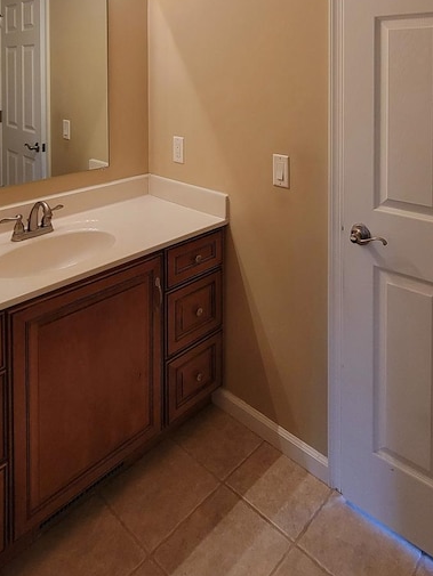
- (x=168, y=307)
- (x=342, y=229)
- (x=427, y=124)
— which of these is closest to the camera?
(x=427, y=124)

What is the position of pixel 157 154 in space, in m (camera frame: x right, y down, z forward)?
(-0.27, -0.62, 2.35)

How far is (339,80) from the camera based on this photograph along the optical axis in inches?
61.5

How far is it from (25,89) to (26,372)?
1.04 meters

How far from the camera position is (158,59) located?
7.23 ft

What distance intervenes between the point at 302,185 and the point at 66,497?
128 centimetres

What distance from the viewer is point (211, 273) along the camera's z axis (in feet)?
7.04

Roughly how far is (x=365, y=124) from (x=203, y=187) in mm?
816

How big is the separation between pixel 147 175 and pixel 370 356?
130 cm

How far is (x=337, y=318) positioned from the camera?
1.79 meters

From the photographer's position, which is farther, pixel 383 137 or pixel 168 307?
pixel 168 307

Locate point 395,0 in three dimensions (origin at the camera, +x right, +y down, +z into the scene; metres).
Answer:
(0.50, -0.80, 1.36)

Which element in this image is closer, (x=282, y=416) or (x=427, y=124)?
(x=427, y=124)

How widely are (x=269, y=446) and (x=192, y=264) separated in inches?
31.3

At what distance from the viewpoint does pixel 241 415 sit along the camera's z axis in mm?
2306

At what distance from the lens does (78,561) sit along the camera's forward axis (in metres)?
1.74

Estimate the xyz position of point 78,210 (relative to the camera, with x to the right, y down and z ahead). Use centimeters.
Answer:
(-58, -33, 215)

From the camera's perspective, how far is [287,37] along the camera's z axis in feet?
5.57

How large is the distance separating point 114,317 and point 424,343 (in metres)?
0.97

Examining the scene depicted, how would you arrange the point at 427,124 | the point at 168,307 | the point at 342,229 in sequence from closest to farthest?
the point at 427,124
the point at 342,229
the point at 168,307

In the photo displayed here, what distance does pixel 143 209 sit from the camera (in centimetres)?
224

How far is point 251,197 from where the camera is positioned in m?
1.99

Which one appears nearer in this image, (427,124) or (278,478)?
(427,124)
